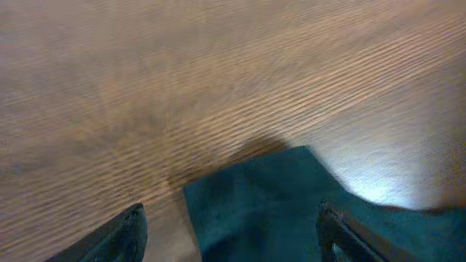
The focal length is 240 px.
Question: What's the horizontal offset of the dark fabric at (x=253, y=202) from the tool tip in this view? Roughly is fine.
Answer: 1 centimeter to the right, roughly.

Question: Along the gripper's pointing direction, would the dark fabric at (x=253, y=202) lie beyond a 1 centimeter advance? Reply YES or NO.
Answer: YES

